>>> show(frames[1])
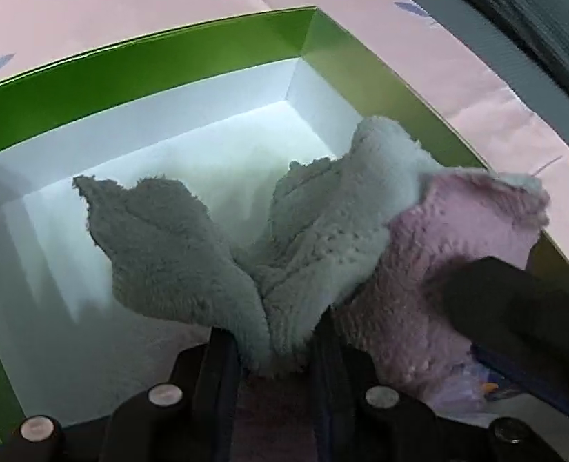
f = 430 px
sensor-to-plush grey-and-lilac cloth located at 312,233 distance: 10.9 centimeters
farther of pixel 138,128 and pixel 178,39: pixel 138,128
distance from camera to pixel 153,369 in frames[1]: 15.7 centimeters
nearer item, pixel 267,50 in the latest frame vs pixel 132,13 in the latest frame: pixel 267,50 in the latest frame
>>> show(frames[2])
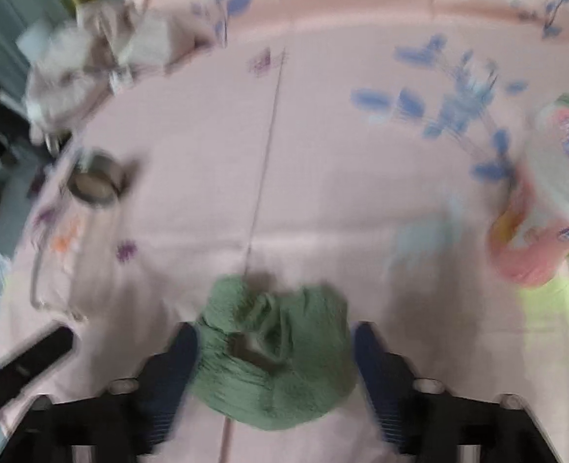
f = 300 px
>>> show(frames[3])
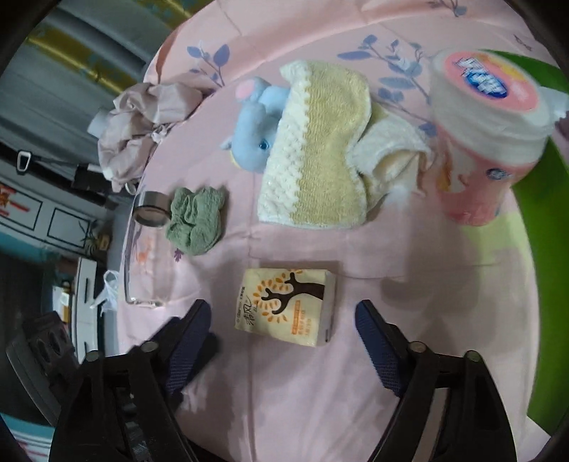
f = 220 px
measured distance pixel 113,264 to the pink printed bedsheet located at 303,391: 202.2 centimeters
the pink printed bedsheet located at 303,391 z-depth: 14.3 centimeters
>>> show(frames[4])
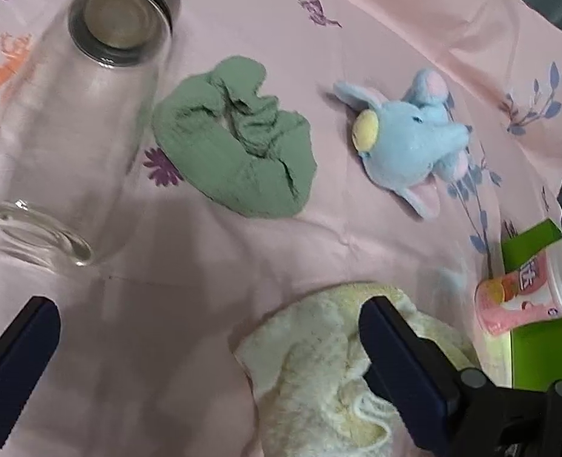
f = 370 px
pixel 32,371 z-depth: 7.8 centimeters
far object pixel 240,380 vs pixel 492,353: pixel 492,353
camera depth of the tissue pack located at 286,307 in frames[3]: 14.5 centimeters
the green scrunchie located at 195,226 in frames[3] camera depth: 24.2 centimeters
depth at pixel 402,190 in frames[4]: 27.7 centimeters
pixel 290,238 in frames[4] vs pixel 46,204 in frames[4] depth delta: 7.2 centimeters
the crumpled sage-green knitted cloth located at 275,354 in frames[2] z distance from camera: 14.8 centimeters
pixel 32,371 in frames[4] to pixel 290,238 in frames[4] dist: 16.0 centimeters
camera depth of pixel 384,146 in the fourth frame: 25.2 centimeters
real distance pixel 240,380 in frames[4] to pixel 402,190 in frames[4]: 18.5 centimeters
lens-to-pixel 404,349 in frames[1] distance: 9.7 centimeters
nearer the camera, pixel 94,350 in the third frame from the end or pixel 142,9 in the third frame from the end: pixel 94,350 in the third frame from the end
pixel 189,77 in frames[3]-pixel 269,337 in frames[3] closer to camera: pixel 269,337 in frames[3]
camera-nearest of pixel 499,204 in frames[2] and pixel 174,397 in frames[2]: pixel 174,397 in frames[2]
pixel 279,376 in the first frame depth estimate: 10.1 centimeters
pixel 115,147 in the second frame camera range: 34.7 centimeters
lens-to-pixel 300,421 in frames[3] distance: 13.3 centimeters
